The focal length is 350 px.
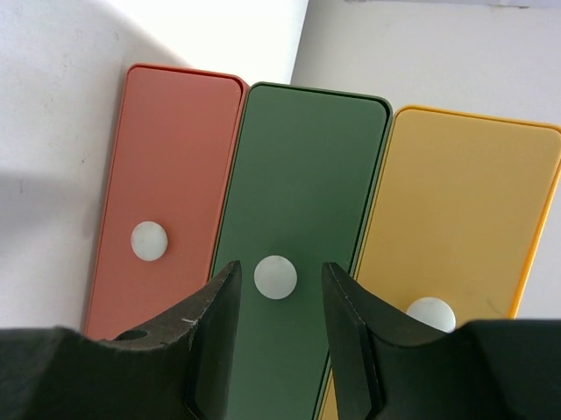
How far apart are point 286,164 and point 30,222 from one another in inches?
4.83

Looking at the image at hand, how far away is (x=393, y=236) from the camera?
15.4 cm

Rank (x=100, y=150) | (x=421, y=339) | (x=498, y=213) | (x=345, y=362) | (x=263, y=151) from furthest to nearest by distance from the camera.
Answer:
1. (x=100, y=150)
2. (x=263, y=151)
3. (x=498, y=213)
4. (x=345, y=362)
5. (x=421, y=339)

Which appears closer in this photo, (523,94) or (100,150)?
(100,150)

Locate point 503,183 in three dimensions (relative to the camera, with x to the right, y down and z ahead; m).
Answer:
(0.092, -0.012, 0.143)

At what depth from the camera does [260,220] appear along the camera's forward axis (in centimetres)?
16.8

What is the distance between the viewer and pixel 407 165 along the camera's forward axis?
0.498 feet

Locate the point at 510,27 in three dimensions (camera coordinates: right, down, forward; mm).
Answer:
(321, -263, 484)

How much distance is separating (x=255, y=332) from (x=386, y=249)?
0.075 meters

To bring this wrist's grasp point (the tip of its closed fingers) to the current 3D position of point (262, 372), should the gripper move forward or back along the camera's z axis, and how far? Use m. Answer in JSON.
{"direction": "forward", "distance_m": 0.022}

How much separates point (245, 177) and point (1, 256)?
0.113 meters

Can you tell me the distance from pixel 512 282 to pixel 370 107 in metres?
0.097

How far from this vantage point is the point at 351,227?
15.8 centimetres

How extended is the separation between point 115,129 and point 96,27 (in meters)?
0.052

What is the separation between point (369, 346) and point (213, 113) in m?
0.143

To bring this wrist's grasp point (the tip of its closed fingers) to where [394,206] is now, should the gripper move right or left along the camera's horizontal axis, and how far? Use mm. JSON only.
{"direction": "right", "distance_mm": 51}

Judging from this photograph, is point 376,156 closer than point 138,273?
Yes

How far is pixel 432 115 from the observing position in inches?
5.89

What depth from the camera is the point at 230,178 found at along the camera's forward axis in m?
0.174

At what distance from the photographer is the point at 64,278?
0.186 metres

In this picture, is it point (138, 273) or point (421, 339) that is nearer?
point (421, 339)

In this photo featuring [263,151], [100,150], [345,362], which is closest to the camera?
[345,362]

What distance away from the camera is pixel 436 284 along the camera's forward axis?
150 millimetres

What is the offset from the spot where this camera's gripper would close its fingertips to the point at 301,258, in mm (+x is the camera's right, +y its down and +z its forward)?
(10, -1, 14)

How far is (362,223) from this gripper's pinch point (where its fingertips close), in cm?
4.2

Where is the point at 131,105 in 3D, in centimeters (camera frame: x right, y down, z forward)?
(-8.5, -5.9, 18.9)

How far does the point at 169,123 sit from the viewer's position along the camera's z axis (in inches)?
7.18
